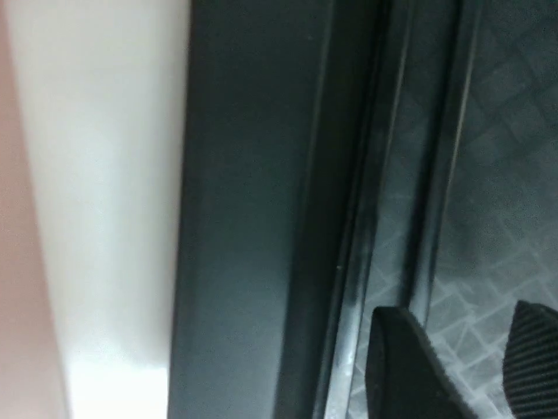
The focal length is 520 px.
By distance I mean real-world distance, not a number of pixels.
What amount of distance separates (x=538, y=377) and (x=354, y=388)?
0.044 m

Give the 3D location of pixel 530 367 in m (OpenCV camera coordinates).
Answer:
(0.051, 0.032, 0.109)

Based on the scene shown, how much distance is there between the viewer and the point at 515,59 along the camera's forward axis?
11.3 centimetres

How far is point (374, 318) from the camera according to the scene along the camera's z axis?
111 millimetres

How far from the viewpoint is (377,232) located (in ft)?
0.401

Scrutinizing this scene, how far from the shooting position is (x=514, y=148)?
0.119m

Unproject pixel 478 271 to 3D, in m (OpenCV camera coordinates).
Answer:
(0.047, 0.015, 0.127)

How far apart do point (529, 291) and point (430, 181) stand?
38 mm

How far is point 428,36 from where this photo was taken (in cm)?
11.1

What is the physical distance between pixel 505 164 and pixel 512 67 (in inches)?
0.82

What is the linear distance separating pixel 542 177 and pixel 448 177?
21 millimetres

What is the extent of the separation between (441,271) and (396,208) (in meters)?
0.020

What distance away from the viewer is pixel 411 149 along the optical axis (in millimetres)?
118

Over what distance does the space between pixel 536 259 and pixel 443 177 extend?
0.101ft

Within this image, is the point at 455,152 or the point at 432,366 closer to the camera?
the point at 432,366

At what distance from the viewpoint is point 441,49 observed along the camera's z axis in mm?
112

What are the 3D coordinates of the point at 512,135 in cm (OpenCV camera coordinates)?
(5.1, -1.6, 11.8)

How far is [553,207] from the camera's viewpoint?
0.402ft

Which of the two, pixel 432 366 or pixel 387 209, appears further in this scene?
pixel 387 209

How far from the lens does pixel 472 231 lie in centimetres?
12.4

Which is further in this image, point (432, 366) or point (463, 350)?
point (463, 350)
